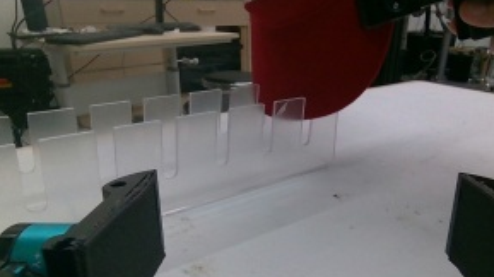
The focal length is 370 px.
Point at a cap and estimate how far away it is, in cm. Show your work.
Position in the image: (317, 53)
Opposite edges: (252, 44), (388, 44)
Size in pixels = 388 − 252 = 136 px
Physical size ≈ 10.6 cm
Depth = focal length × physical size ÷ size in pixels = 370 × 10.6 ÷ 136 = 28.8 cm
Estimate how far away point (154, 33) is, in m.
1.647
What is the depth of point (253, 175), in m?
0.293
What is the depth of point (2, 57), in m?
2.233
